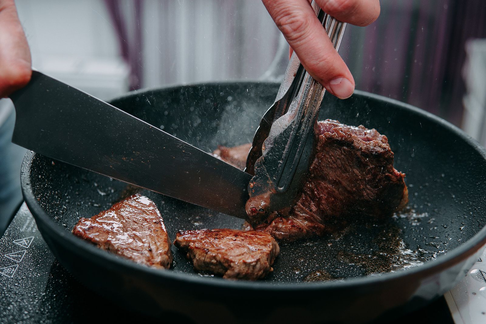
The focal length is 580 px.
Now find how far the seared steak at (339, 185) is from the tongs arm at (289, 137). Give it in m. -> 0.045m.
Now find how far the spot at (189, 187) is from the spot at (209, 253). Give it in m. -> 0.043m.
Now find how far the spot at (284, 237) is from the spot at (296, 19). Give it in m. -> 0.128m.
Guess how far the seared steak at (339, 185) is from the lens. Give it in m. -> 0.347m.
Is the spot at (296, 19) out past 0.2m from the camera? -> Yes.
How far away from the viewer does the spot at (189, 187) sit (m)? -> 0.330m.
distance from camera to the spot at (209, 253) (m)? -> 0.308m.
